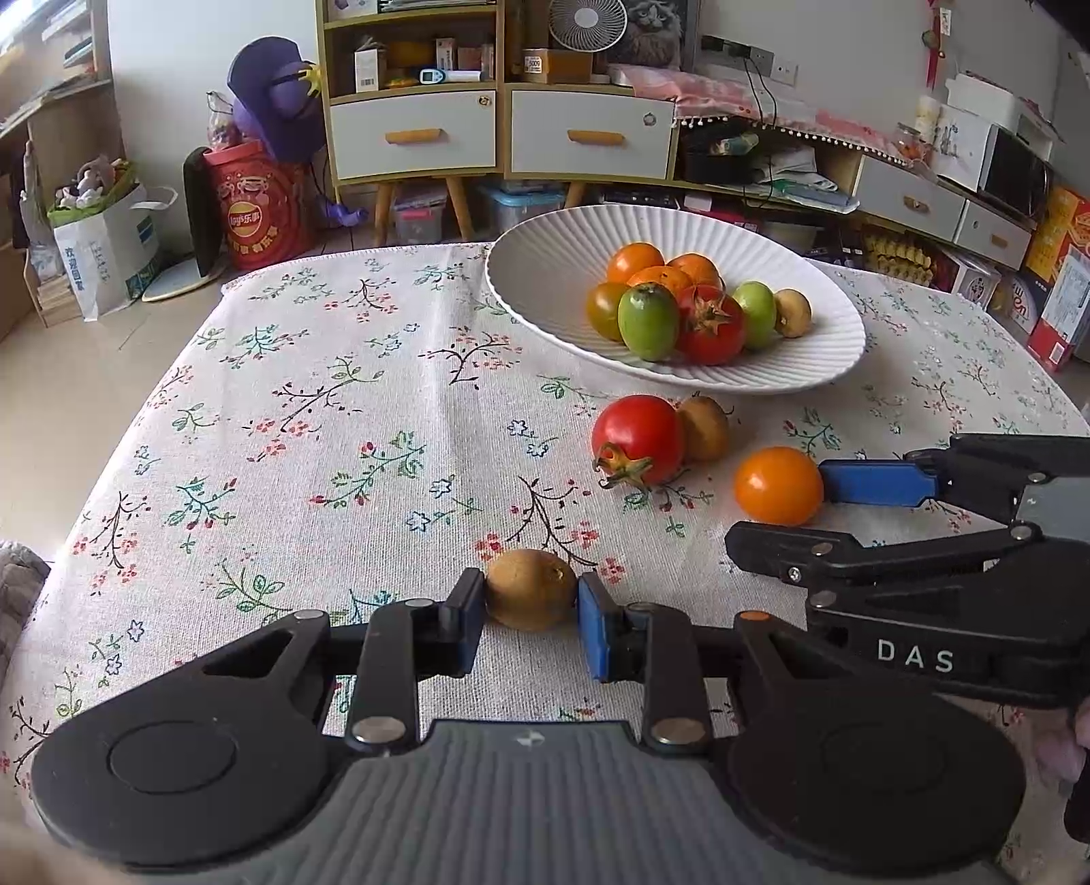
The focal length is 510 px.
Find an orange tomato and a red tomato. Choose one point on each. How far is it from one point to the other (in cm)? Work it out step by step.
Orange tomato: at (777, 483), depth ~ 17.7 cm
Red tomato: at (637, 438), depth ~ 18.6 cm
Gap across the image ~ 5.6 cm
Depth gap = 18.6 - 17.7 = 0.9 cm
Total distance = sqrt(gap across the image**2 + depth gap**2) = sqrt(5.6**2 + 0.9**2) = 5.7 cm
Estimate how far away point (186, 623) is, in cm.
15.1
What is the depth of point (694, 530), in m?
0.189
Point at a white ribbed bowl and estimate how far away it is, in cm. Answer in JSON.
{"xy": [543, 268], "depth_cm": 27.8}
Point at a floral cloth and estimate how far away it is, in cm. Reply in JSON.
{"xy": [357, 431], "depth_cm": 22.2}
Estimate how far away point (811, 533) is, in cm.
14.2
